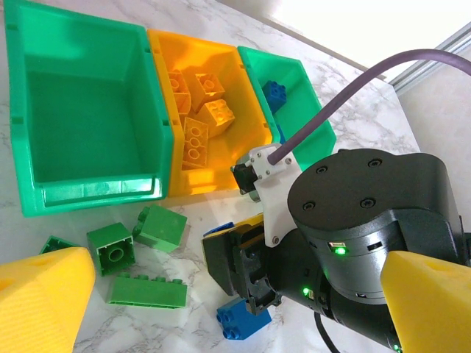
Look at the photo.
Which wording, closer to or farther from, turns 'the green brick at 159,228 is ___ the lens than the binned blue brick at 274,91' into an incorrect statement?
farther from
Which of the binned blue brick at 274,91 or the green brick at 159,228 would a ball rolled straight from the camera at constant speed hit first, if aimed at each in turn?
the green brick
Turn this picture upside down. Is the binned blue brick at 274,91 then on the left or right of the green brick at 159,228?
left
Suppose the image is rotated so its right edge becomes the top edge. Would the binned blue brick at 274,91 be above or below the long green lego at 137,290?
above
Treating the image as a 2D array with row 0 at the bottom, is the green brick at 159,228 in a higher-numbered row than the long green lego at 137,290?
yes
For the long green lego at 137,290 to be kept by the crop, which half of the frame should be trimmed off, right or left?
right
